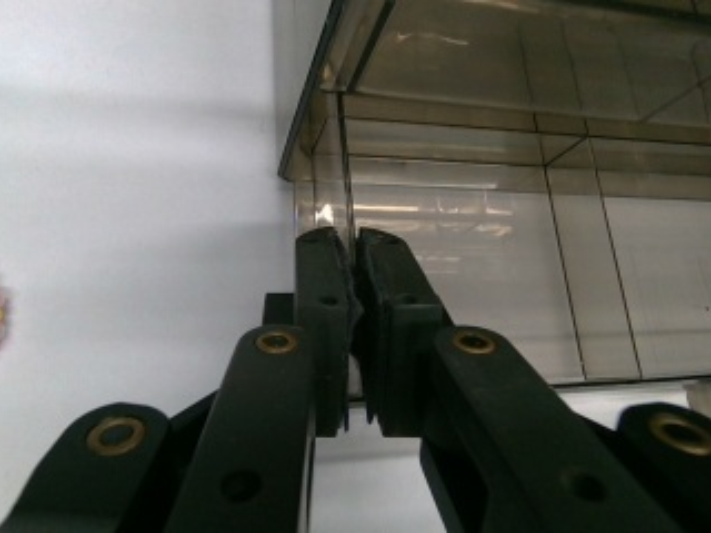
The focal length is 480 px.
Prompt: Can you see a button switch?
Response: No.

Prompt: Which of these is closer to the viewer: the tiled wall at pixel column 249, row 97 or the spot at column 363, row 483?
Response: No tiled wall in view, so I can't say.

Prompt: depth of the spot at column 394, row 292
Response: Around 8.1 cm.

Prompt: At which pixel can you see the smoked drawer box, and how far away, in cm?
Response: column 556, row 223, 15.2 cm

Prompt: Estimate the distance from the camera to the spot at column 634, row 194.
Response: The spot at column 634, row 194 sits about 16.3 cm away.

